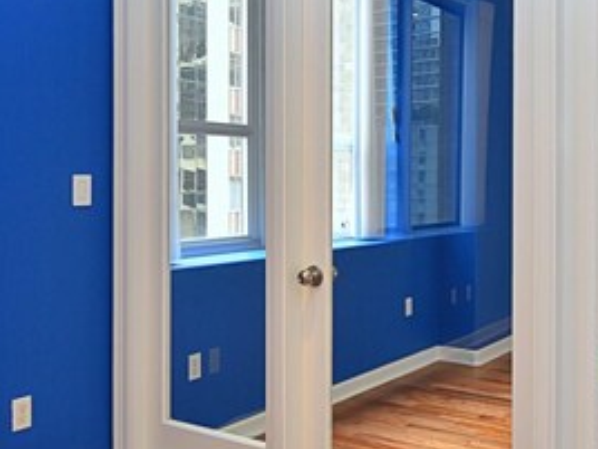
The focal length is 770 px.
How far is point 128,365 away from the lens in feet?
10.1

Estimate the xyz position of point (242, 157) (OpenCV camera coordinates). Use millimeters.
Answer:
(-197, -246, 2816)

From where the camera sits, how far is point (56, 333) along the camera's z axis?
292 cm

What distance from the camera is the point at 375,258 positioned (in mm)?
2555

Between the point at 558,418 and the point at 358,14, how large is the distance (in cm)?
138

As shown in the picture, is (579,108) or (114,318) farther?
(114,318)

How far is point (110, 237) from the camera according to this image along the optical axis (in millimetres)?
3043

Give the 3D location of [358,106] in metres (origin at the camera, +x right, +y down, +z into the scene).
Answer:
(0.20, -0.39, 2.48)

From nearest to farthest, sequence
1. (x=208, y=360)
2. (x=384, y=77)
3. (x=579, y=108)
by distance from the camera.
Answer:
1. (x=579, y=108)
2. (x=384, y=77)
3. (x=208, y=360)

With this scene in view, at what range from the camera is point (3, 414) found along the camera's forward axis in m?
2.79

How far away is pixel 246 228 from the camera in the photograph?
9.32ft

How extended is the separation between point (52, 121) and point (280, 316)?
108 cm

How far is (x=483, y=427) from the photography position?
7.46ft

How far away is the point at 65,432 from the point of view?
2.97 m

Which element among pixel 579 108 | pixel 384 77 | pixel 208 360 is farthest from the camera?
pixel 208 360

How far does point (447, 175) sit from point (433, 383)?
2.18 ft

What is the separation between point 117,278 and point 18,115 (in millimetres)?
709

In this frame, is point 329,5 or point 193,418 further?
point 193,418

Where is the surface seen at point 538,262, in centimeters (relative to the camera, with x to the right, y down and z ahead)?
(64, 10, 199)

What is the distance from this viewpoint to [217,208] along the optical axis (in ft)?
9.57

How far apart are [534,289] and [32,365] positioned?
1.79 meters

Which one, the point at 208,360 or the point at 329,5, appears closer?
the point at 329,5

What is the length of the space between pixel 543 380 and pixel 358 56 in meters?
1.16
